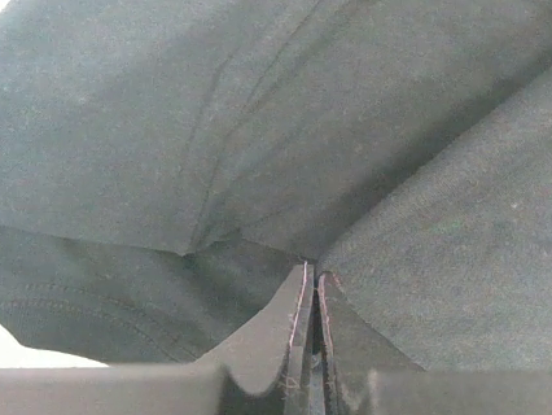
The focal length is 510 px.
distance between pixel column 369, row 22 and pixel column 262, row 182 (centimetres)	7.1
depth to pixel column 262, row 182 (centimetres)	19.6
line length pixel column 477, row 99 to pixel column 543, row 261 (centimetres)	7.7
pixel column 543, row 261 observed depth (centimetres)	20.9
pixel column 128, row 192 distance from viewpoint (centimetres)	19.0
